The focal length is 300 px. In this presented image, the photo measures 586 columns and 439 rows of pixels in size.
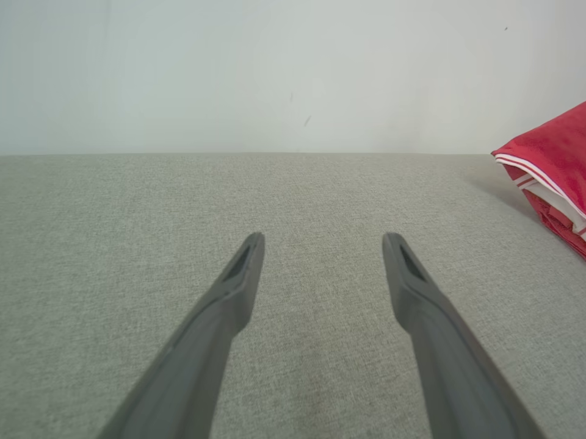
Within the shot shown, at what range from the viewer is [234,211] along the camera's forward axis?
9.51 inches

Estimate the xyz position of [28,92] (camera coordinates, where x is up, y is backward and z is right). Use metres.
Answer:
(0.151, -0.359, -0.313)

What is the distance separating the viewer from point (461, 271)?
0.22 meters

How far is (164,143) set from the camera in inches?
17.47

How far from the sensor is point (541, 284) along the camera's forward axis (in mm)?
217

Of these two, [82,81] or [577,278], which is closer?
[577,278]

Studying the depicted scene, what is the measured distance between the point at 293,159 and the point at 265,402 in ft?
0.89

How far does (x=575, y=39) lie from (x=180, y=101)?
81.0 centimetres

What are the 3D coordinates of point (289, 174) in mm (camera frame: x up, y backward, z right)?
(48, -312, -5)

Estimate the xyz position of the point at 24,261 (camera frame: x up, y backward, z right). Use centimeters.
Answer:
(-2.4, -18.1, -15.6)

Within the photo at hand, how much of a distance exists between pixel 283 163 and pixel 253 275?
0.26m

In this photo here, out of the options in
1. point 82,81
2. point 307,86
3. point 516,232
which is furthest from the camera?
point 307,86

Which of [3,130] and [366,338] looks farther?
[3,130]

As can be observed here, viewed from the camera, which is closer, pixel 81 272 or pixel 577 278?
pixel 81 272

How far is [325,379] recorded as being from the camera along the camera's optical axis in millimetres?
144

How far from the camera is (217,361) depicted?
7.2 centimetres

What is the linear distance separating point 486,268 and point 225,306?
222mm

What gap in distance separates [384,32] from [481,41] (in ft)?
0.69

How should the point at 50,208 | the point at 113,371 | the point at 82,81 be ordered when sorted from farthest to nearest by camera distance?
the point at 82,81 → the point at 50,208 → the point at 113,371

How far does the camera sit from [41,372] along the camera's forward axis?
0.438 feet

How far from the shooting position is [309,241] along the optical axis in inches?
8.67

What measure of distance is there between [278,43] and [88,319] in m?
0.40

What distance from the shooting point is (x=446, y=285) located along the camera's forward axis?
202 mm
